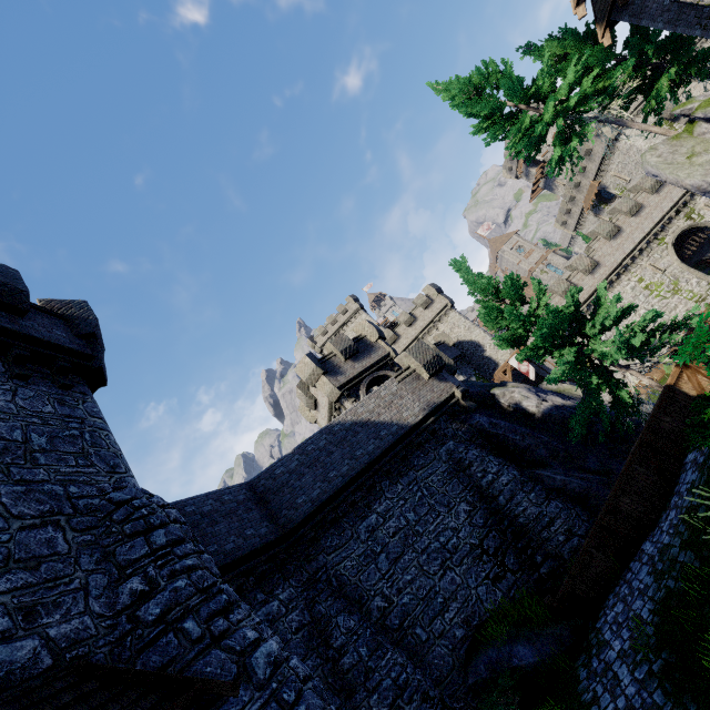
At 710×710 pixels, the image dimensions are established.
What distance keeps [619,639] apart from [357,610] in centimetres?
739

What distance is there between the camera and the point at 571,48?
1945 centimetres

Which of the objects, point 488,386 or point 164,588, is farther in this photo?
point 488,386

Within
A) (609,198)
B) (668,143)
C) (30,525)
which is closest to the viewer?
(30,525)

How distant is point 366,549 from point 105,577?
365 inches

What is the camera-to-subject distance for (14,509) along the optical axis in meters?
6.02

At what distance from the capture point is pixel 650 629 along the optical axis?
762cm

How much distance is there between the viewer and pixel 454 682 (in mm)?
11203

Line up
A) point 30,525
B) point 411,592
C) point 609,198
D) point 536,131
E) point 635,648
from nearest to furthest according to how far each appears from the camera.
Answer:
point 30,525 → point 635,648 → point 411,592 → point 536,131 → point 609,198

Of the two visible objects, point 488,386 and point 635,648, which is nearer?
point 635,648

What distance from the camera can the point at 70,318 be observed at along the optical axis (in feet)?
37.0

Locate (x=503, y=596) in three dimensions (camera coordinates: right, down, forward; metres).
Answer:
(5.33, 8.69, 12.78)

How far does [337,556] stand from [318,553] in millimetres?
731

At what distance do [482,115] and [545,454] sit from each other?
18197mm

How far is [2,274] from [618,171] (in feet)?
210

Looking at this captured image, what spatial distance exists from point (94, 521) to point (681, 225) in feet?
149

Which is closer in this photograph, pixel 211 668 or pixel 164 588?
pixel 211 668

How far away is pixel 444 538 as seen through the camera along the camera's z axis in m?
13.9

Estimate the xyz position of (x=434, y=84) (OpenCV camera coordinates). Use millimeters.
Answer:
(4846, -16503, 21688)

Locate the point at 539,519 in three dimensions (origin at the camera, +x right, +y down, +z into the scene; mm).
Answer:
(6996, 6239, 13445)

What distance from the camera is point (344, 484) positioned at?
1437 centimetres

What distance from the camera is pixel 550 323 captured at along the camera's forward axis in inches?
527

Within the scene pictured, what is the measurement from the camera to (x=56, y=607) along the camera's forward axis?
5.34 metres
